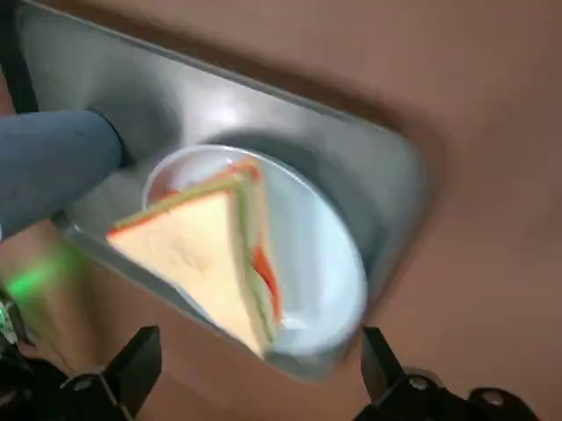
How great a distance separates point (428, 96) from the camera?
173 mm

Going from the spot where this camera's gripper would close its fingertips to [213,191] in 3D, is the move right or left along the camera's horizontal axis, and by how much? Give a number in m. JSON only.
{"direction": "left", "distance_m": 0.031}

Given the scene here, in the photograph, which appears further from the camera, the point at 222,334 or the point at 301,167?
the point at 222,334

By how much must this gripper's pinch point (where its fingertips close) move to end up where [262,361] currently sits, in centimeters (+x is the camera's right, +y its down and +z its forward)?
(-1.2, 10.6, 20.8)

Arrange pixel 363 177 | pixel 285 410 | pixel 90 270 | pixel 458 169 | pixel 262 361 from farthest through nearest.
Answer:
pixel 90 270
pixel 285 410
pixel 262 361
pixel 363 177
pixel 458 169

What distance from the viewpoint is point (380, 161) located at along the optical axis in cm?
19.7

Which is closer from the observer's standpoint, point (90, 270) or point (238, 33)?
point (238, 33)

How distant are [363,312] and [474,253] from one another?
9.5 centimetres

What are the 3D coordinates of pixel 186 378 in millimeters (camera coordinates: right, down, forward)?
(-133, 232, 469)

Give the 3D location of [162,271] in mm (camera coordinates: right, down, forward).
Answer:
(-83, 42, 237)

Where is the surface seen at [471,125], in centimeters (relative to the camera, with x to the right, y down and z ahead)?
(9.6, -4.4, 17.1)

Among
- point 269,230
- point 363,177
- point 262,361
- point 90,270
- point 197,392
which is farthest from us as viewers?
point 197,392

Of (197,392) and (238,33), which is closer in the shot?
(238,33)

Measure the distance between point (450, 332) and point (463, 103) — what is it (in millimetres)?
160

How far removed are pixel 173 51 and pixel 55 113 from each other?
121mm

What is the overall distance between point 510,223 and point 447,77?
0.287ft

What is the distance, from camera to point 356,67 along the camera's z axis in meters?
0.181

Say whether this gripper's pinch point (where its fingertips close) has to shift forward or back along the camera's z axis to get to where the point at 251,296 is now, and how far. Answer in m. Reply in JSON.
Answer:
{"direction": "forward", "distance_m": 0.081}

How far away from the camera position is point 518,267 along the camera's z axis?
0.643 ft

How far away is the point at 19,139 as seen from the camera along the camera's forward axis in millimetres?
220

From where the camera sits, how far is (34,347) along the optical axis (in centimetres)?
73.8

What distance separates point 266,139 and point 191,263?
0.096m

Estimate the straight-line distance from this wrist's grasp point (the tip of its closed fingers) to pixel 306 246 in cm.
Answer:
9.1

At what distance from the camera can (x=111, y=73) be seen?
254 mm

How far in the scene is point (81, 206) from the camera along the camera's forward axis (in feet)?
1.202

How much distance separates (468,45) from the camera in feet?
0.511

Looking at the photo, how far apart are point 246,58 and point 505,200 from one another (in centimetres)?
16.8
